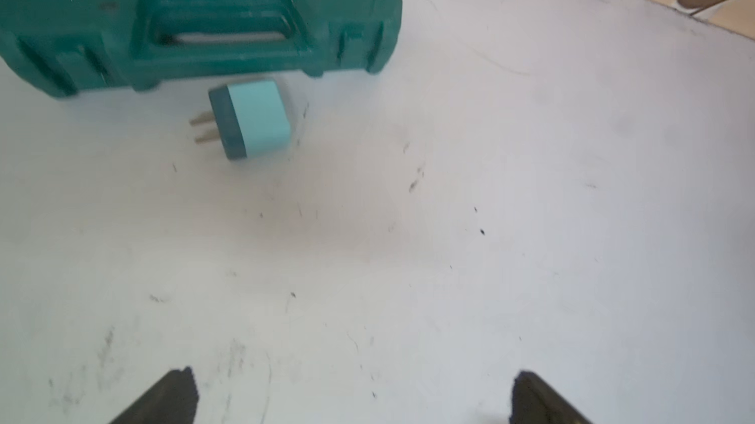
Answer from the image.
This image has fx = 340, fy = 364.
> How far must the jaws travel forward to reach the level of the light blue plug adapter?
The light blue plug adapter lies ahead of the gripper tips, along the gripper axis, by 15.0 cm.
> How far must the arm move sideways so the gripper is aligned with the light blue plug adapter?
For the fingers to line up with the light blue plug adapter, the hand should shift 6.4 cm left.
